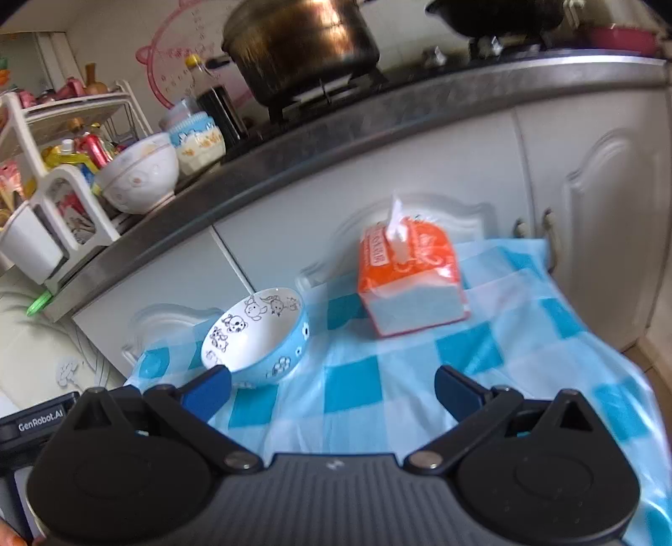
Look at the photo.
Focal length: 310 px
Prompt: Camera-to-orange tissue pack at (409, 276) range, in centimeters?
Response: 25.0

Prompt: Please tell me whether point (344, 279) or point (232, 133) is farther from the camera.
Response: point (232, 133)

Prompt: So how far away from us is the pot at (300, 45) in this picture, in centimeters?
Response: 34.6

Prompt: What's the distance from my viewpoint to point (599, 281), in centimeters?
Response: 40.4

